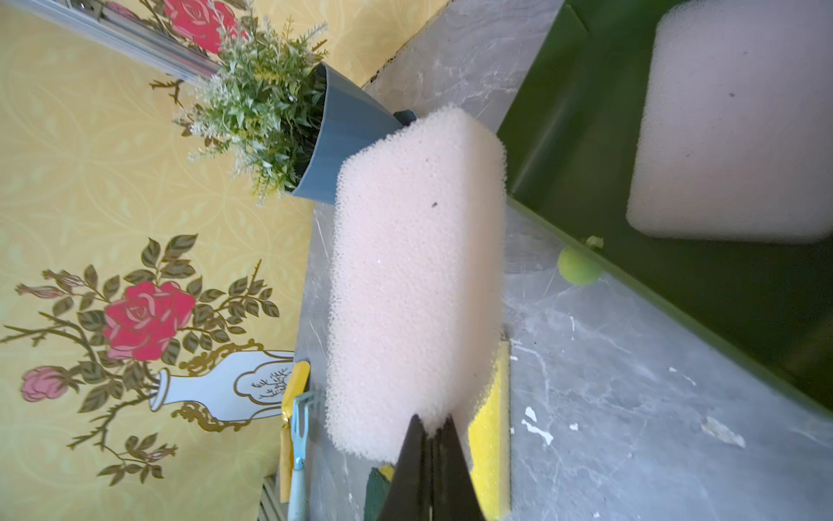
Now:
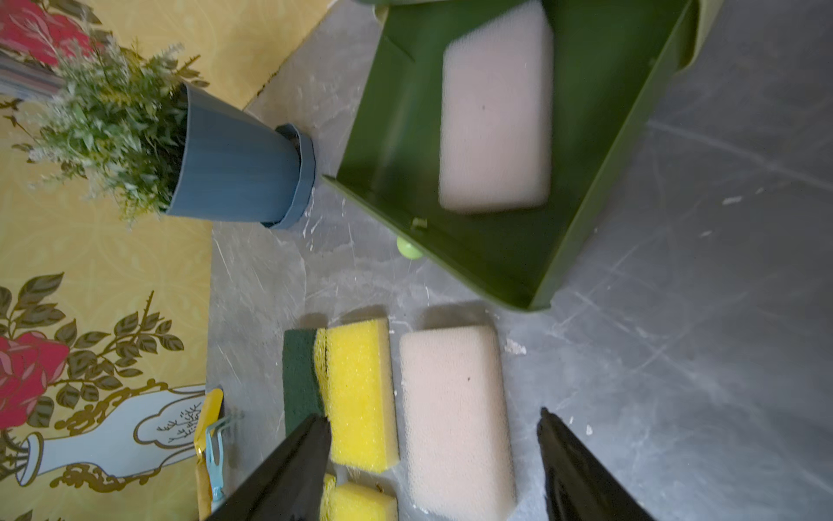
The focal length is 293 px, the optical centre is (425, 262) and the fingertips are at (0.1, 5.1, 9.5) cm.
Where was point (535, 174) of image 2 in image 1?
[812, 200]
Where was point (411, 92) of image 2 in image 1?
[579, 77]
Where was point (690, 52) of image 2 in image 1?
out of view
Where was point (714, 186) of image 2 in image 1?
out of view
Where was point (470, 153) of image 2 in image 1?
[692, 159]
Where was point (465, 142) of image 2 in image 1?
[686, 143]
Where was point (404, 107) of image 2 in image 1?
[564, 96]
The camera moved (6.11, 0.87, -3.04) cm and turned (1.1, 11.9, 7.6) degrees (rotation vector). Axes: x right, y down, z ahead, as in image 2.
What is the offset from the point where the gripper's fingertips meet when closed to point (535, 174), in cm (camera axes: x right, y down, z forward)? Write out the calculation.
Same point in image 1: (812, 200)
Lens distortion: small
Corrected for the turn = (812, 200) rotated by (-1.1, -11.9, -7.6) degrees = (670, 181)
Parallax in x = 670 − 535 = 135 px
Pixels from centre = 670 − 425 = 245 px
Depth = (focal length × move right − pixels from centre × move ahead) / parallax = (293 × 6.11 − 245 × (-3.04)) / 135 = (1790.23 − (-744.8)) / 135 = 2535.03 / 135 = 18.8 cm
Right of the camera ≈ 7.0 cm
Down from the camera ≈ -5.2 cm
From the fingertips = (right, down, depth) − fingertips = (7.0, -5.2, 18.8) − (0.1, 5.1, 9.5) = (6.9, -10.3, 9.3) cm
Between the fingers? no
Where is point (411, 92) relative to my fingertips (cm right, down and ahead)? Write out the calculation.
Same point in image 1: (579, 77)
Lens distortion: small
Corrected for the turn = (579, 77) rotated by (-1.1, -11.9, -7.6) degrees = (484, 84)
Parallax in x = 484 − 411 = 73 px
Pixels from centre = 484 − 425 = 59 px
Depth = (focal length × move right − pixels from centre × move ahead) / parallax = (293 × 6.11 − 59 × (-3.04)) / 73 = (1790.23 − (-179.36)) / 73 = 1969.59 / 73 = 27.0 cm
Right of the camera ≈ -1.3 cm
Down from the camera ≈ -14.6 cm
From the fingertips = (right, down, depth) − fingertips = (-1.3, -14.6, 27.0) − (0.1, 5.1, 9.5) = (-1.4, -19.7, 17.5) cm
Between the fingers? no
